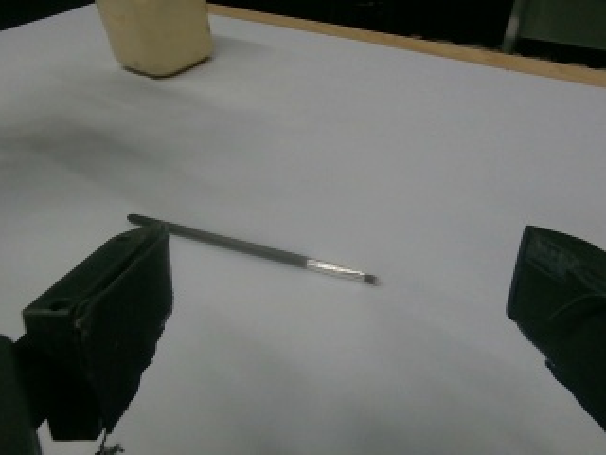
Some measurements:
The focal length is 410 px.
What's the z-distance of the cream cup at (154, 33) from the camera? Use mm. Number only. -> 370
The spot at (402, 152) is how far from the camera? Use mm. Number only. -> 289
Camera-to-spot at (601, 40) range? Use mm. Number only. -> 1392
How much distance separates the camera from the spot at (294, 298)? Use mm. Number only. -> 201
